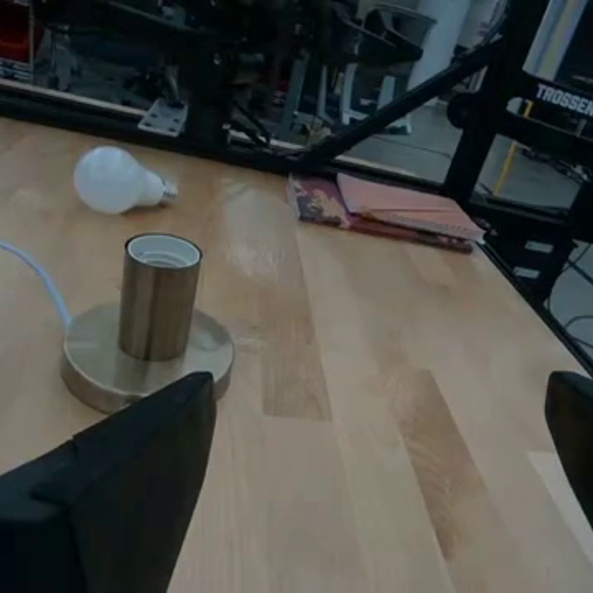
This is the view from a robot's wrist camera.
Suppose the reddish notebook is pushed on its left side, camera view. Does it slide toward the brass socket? no
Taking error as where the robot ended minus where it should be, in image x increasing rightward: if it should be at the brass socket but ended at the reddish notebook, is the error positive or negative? positive
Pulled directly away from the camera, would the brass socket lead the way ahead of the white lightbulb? no
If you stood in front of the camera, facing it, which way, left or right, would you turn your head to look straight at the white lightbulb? right
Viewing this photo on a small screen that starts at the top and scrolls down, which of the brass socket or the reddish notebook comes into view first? the reddish notebook
